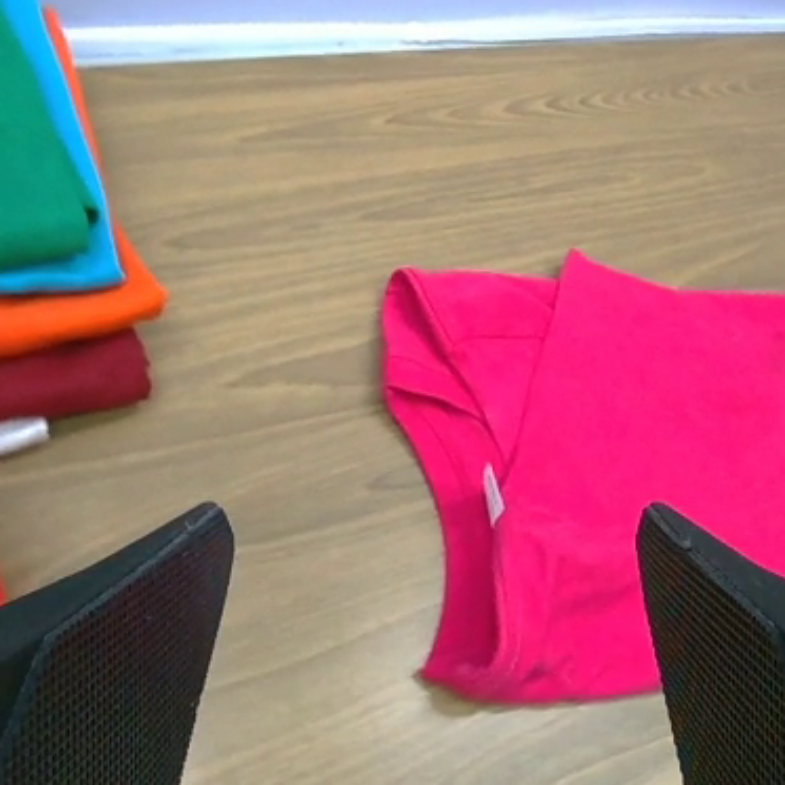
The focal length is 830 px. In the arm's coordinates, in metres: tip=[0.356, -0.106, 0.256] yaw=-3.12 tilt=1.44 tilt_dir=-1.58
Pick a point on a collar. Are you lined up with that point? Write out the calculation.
Collar: pixel (464, 533)
Where the gripper would land if lowered vertically: (296, 752)
Error right in the image ~ 0.071 m
Error up in the image ~ 0.105 m
Image right, in the arm's axes = (cos(yaw), sin(yaw)) = (cos(-3.12), sin(-3.12)) = (-1.000, -0.022)
Image up, in the arm's axes = (-sin(yaw), cos(yaw)) = (0.022, -1.000)
Move = error right * image right + error up * image up = 0.071 * (-1.000, -0.022) + 0.105 * (0.022, -1.000) = (-0.069, -0.107) m
Target = tip + move = (0.356, -0.106) + (-0.069, -0.107) = (0.287, -0.213) m
Length of the move = sqrt((-0.069)**2 + (-0.107)**2) = 0.127 m
Lined up (within 0.02 m)? 0.127 >= 0.02, so no
